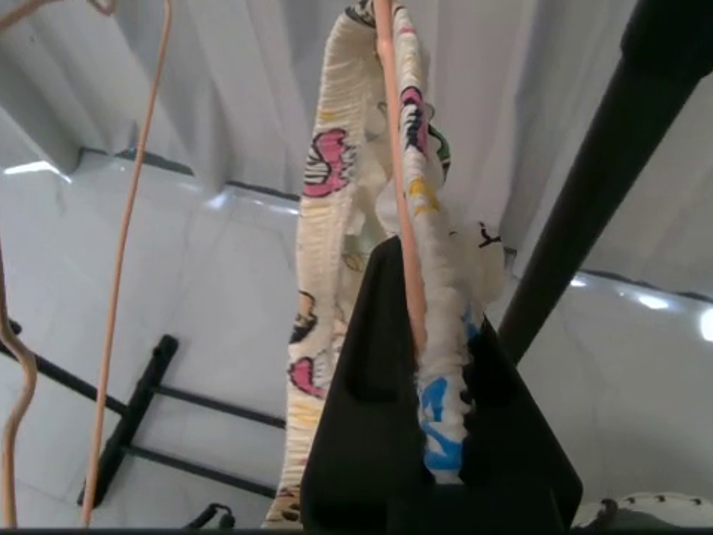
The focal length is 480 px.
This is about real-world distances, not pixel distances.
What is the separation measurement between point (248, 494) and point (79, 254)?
851 mm

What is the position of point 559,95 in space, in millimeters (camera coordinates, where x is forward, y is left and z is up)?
(835, -358, 303)

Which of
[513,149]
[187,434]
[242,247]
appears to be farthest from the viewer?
[242,247]

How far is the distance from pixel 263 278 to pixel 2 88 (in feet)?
2.88

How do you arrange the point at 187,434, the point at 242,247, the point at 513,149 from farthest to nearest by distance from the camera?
the point at 242,247 → the point at 187,434 → the point at 513,149

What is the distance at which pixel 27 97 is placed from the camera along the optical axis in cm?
136.7

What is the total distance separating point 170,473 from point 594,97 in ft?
3.75

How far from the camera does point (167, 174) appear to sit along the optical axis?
1.51m

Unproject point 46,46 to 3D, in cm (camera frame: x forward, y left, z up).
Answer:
(127.6, 82.2, 58.6)

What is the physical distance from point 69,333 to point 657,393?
146.9 centimetres

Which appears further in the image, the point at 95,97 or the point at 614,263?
the point at 95,97

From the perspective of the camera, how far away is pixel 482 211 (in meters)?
1.15

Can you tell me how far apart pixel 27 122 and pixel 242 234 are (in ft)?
2.32

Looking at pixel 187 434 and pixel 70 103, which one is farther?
pixel 70 103

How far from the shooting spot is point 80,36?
121.7 centimetres

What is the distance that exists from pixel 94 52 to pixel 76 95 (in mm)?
202

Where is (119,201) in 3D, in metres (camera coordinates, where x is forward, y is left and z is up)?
(1.476, 0.725, 0.202)

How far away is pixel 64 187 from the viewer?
5.002 feet

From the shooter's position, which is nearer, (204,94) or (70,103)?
(204,94)

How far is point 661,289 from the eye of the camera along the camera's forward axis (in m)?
1.18

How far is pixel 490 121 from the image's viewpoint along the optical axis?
1004 millimetres

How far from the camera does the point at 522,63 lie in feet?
2.71

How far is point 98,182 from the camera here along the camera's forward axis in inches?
59.94
